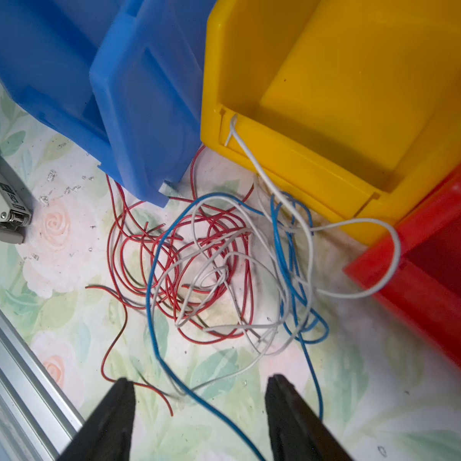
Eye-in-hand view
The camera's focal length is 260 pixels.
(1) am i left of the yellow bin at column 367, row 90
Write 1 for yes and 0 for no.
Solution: 1
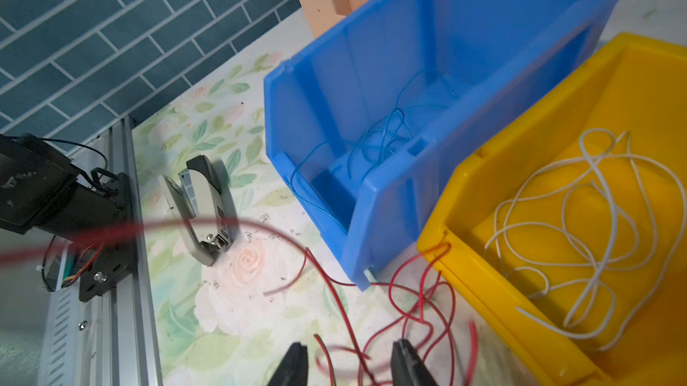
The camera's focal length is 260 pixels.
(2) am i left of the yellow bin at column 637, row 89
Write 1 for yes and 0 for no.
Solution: 1
